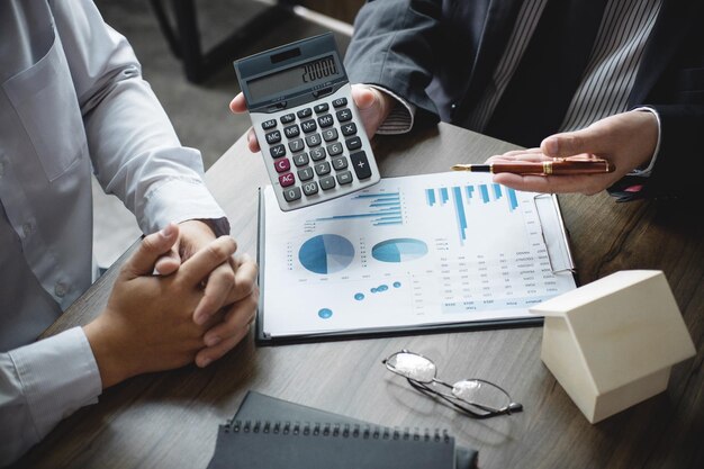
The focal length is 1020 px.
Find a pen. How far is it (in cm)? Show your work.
Location: (543, 167)
Edge pixels: (452, 168), (614, 167)
Size in pixels = sqrt((614 - 452)^2 + (168 - 167)^2) = 162 px
Physical size: about 14.8 cm
Depth = focal length * physical size / size in pixels = 1020 * 14.8 / 162 = 93.2 cm
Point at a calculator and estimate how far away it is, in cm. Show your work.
Location: (306, 123)
Edge pixels: (281, 46), (333, 197)
Size in pixels = sqrt((333 - 281)^2 + (197 - 46)^2) = 160 px
Physical size: about 15.2 cm
Depth = focal length * physical size / size in pixels = 1020 * 15.2 / 160 = 96.9 cm
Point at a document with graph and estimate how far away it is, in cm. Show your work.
Location: (409, 260)
Edge pixels: (261, 276), (567, 242)
Size in pixels = sqrt((567 - 261)^2 + (276 - 242)^2) = 308 px
Physical size: about 27.9 cm
Depth = focal length * physical size / size in pixels = 1020 * 27.9 / 308 = 92.4 cm
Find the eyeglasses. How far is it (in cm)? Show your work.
Location: (460, 391)
Edge pixels: (382, 360), (520, 411)
Size in pixels = sqrt((520 - 382)^2 + (411 - 360)^2) = 147 px
Physical size: about 12.0 cm
Depth = focal length * physical size / size in pixels = 1020 * 12.0 / 147 = 83.3 cm
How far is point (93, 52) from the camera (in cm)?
104.2
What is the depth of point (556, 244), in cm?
92.6
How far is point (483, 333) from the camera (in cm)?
87.2
